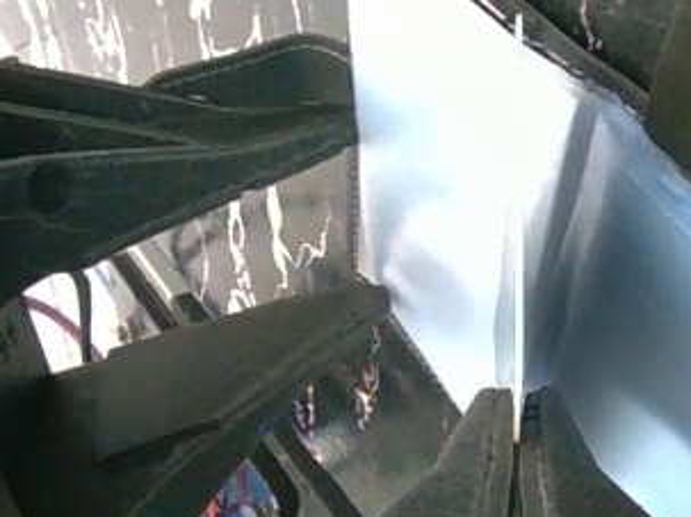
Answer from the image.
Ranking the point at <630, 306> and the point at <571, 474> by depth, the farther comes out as the point at <630, 306>.
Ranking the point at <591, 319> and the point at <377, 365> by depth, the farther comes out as the point at <377, 365>.
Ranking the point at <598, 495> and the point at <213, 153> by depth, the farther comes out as the point at <213, 153>.
